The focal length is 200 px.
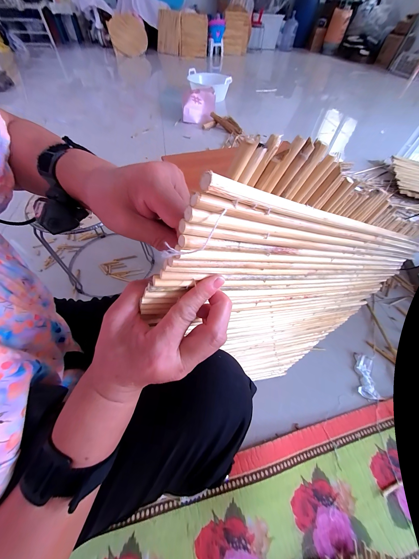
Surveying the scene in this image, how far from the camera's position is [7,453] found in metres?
0.160

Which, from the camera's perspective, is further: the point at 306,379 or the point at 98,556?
the point at 306,379

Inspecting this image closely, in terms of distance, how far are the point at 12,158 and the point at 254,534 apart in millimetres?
796

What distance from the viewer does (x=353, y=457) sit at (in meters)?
0.524

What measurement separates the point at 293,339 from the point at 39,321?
439 millimetres

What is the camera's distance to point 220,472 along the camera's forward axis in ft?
0.681

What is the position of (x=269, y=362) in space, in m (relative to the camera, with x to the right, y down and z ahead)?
(0.151, 0.207, 0.498)

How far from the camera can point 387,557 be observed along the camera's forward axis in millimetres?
424

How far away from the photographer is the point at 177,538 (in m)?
0.421

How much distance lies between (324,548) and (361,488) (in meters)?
0.154

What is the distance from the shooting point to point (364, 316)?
75.4 centimetres

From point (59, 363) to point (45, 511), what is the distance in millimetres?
146

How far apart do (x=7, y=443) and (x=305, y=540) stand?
0.643m

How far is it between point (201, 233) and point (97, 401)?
16.8 cm

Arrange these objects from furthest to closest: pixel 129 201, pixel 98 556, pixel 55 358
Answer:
pixel 98 556 > pixel 55 358 > pixel 129 201

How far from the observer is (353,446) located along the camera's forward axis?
53.8 centimetres

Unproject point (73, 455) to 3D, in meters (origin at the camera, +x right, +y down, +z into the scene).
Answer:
(-0.112, 0.145, 0.163)

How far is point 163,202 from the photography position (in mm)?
146

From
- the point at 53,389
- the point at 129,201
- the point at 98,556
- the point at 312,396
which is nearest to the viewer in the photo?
the point at 129,201

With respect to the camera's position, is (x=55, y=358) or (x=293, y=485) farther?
(x=293, y=485)

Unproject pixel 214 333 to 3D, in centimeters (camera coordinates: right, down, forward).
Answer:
(0.4, 4.1, 15.0)

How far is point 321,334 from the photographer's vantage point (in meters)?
0.493

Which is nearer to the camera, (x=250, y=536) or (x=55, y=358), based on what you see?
(x=55, y=358)
